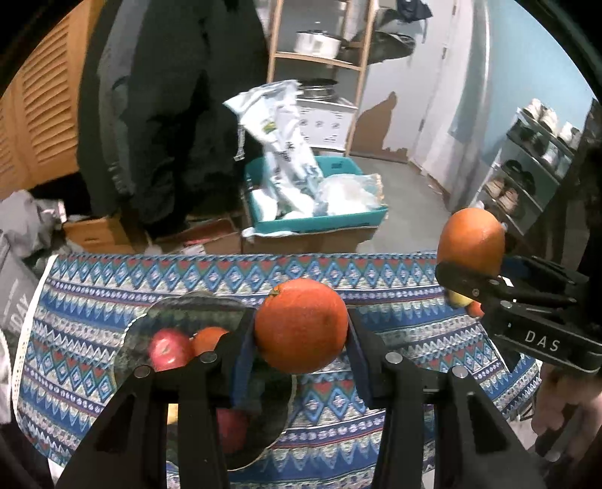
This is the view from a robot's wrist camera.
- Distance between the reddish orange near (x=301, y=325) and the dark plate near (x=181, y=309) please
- approximately 307 mm
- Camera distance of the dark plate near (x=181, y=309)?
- approximately 325 mm
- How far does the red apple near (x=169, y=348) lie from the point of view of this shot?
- approximately 236 mm
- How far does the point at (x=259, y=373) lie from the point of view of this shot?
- approximately 273 mm
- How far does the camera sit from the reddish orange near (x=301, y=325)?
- approximately 90 mm
